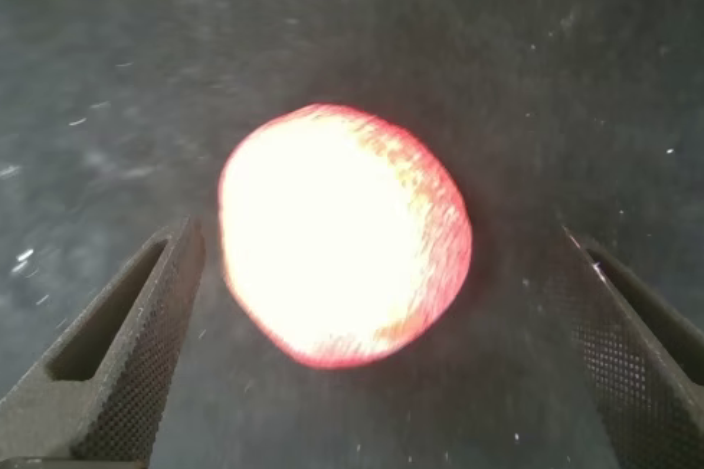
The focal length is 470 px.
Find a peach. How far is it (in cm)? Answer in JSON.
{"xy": [344, 232], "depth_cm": 10.2}
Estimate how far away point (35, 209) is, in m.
0.171
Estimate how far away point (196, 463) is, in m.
0.218
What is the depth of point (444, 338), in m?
0.183
